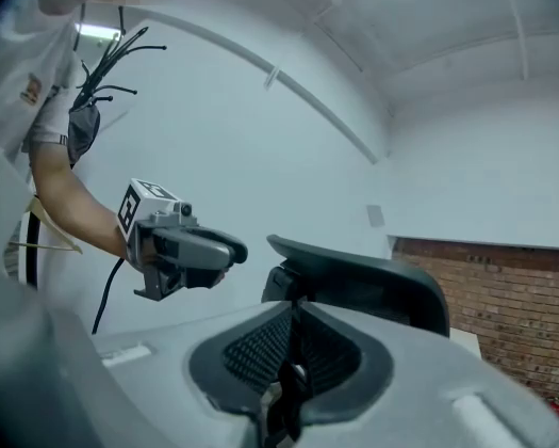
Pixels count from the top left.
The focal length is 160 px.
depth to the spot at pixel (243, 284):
0.94m
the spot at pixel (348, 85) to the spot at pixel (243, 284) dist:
2.02m
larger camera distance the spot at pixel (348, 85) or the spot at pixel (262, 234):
The spot at pixel (348, 85)
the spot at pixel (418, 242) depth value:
1.23m
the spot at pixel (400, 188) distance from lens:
1.39m
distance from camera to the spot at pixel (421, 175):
1.22m
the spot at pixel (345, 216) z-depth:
1.34m
